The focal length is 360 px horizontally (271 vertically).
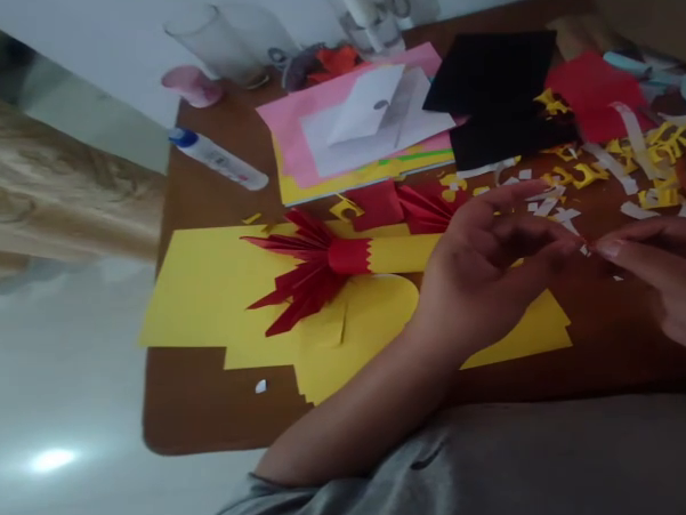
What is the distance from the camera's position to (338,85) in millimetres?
575

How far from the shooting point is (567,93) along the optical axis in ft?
1.27

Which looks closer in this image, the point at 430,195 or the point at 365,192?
the point at 430,195

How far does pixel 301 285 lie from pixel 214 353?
0.16 metres

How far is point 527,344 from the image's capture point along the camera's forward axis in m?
0.33

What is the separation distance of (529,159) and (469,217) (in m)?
0.27

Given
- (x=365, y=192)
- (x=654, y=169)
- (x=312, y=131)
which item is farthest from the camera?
(x=312, y=131)

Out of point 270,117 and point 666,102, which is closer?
point 666,102

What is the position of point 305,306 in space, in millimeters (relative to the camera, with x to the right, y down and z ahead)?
(-37, 73, 445)

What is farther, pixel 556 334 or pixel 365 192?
pixel 365 192

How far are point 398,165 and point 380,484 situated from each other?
1.458 feet

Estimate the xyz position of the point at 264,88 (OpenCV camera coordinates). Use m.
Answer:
(-0.116, -0.369, 0.689)

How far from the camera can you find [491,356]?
34.1 cm

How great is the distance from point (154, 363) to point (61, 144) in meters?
0.63

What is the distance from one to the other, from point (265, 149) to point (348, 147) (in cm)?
20.6

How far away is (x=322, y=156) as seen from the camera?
56.0 cm

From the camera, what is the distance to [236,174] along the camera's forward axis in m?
0.55

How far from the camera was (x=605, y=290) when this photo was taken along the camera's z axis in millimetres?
321

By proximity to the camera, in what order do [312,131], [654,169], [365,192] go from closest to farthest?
[654,169], [365,192], [312,131]

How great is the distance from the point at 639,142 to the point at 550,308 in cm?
27.4

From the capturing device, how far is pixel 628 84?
34.7 centimetres

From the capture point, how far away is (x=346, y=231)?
1.577 feet

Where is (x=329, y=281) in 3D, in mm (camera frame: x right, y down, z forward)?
(-12, 38, 450)
